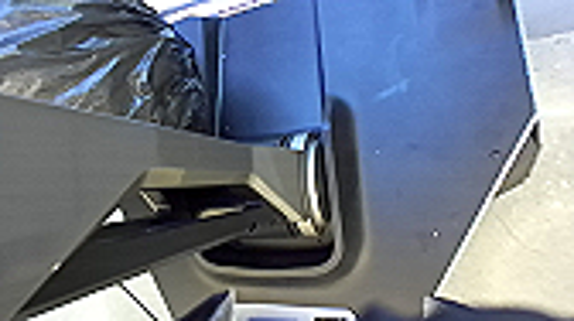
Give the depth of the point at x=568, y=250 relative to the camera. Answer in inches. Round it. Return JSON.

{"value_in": 21}

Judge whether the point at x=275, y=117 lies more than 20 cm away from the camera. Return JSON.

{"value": true}

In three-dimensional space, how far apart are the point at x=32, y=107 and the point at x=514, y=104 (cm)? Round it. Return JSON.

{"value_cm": 42}

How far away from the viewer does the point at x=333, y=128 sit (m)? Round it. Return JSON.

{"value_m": 0.40}

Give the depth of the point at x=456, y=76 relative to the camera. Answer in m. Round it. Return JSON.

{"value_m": 0.37}

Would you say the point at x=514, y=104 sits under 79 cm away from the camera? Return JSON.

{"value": true}

